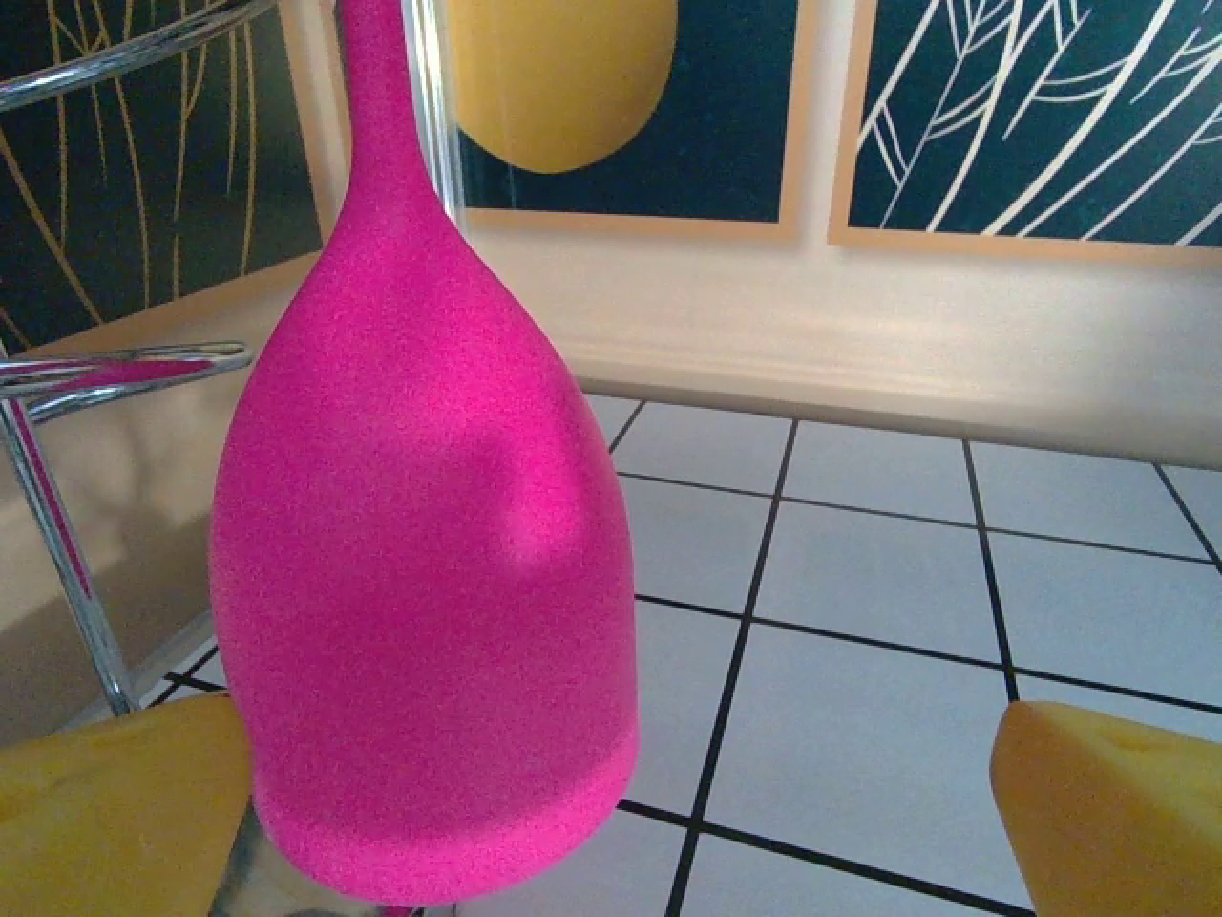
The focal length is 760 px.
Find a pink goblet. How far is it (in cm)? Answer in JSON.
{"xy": [421, 575], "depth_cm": 11.1}
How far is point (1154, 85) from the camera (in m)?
0.378
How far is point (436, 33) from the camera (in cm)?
46.1
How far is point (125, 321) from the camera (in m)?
0.335
